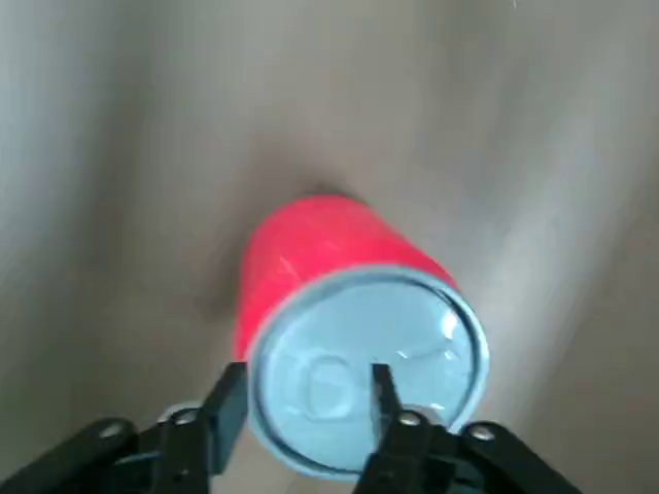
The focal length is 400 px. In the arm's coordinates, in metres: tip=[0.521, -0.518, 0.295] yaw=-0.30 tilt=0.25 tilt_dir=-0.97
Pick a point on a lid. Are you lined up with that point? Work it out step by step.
Lid: at (399, 318)
Where the gripper would land: (283, 266)
Offset right in the picture ≈ 0.072 m
Offset up in the picture ≈ -0.025 m
Picture right, in the arm's axes = (cos(yaw), sin(yaw)) = (cos(-0.30), sin(-0.30)) = (0.955, -0.296)
Picture up, in the arm's axes = (-sin(yaw), cos(yaw)) = (0.296, 0.955)
Move = offset right × picture right + offset up × picture up = 0.072 × (0.955, -0.296) + (-0.025) × (0.296, 0.955) = (0.061, -0.045) m
New position = tip + move = (0.521, -0.518) + (0.061, -0.045) = (0.582, -0.563) m
Distance to move = √(0.061² + (-0.045)²) = 0.076 m
Lined up (within 0.02 m)? 0.076 ≥ 0.02, so no
